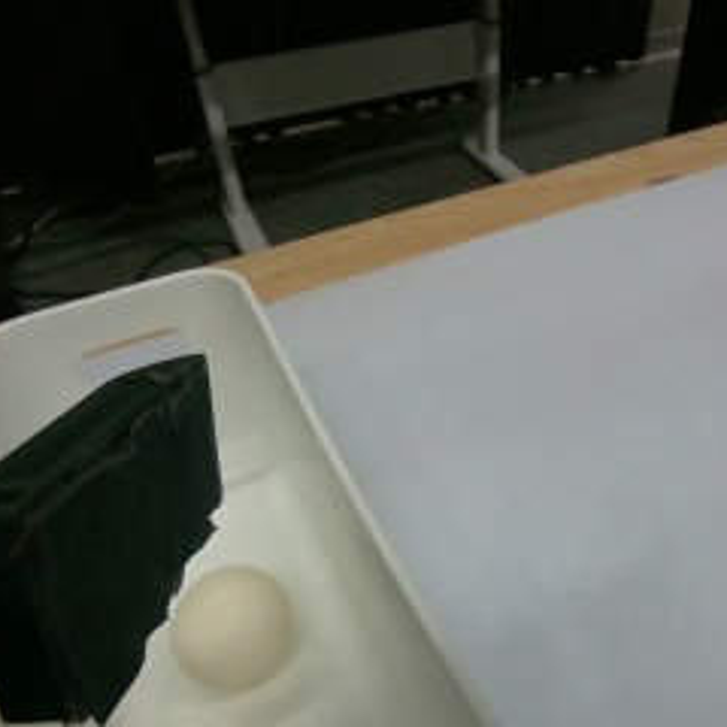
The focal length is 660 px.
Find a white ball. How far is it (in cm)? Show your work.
Position in the image: (231, 619)
Edges: (171, 630), (292, 630)
Apparent span = 292 - 171 = 121 px
Physical span ~ 4.0 cm
Distance from the camera = focal length * physical span / apparent span = 660 * 4.0 / 121 = 21.8 cm
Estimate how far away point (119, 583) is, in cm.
6.9
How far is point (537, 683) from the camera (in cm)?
22.9
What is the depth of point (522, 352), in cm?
36.4
